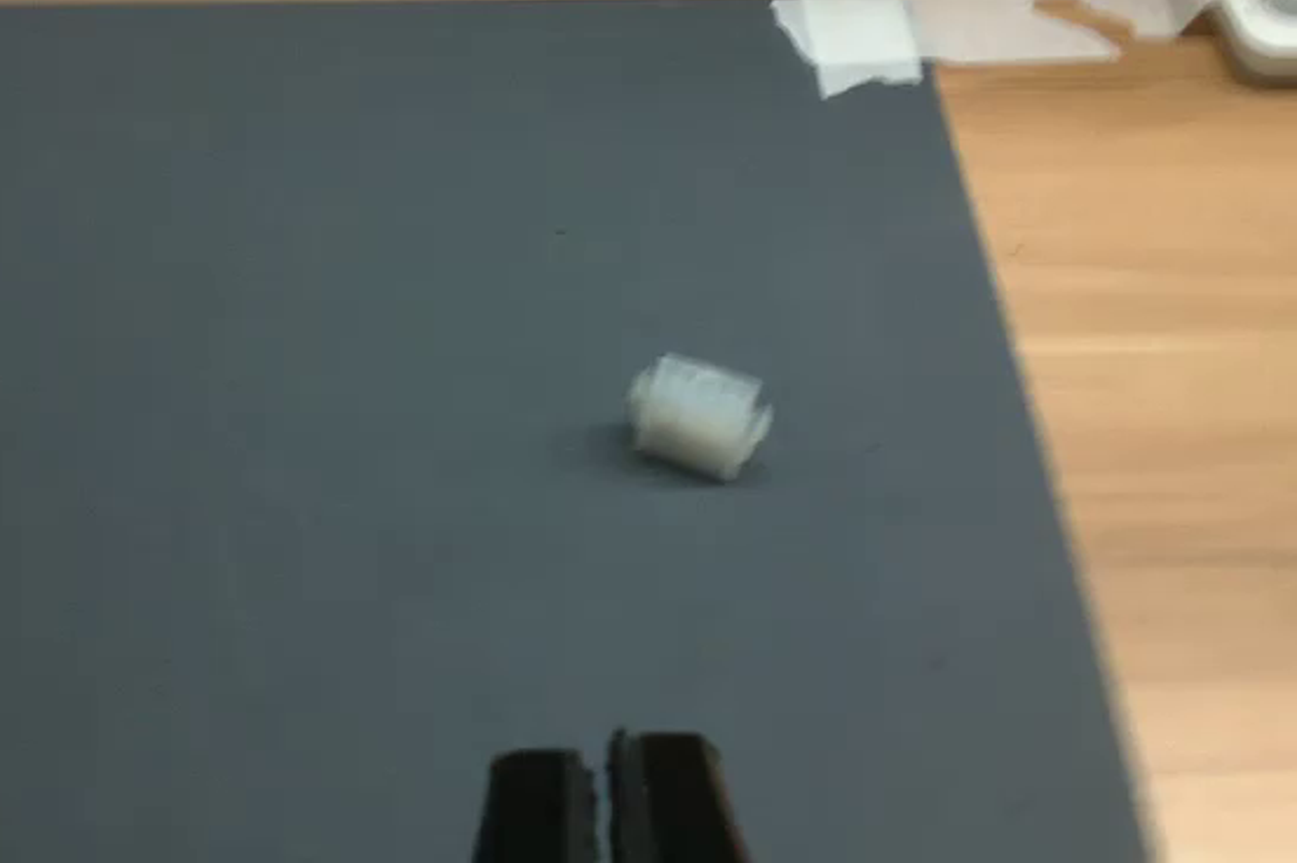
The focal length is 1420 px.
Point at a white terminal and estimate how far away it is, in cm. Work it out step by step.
Position in the image: (700, 418)
Edge pixels: (629, 393), (763, 437)
Size in pixels = √((763 − 629)² + (437 − 393)²) = 141 px
Physical size ≈ 3.2 cm
Depth = focal length × physical size ÷ size in pixels = 1420 × 3.2 ÷ 141 = 32.2 cm
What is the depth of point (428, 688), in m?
0.294
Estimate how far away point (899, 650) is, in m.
0.303
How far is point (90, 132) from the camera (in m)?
0.395
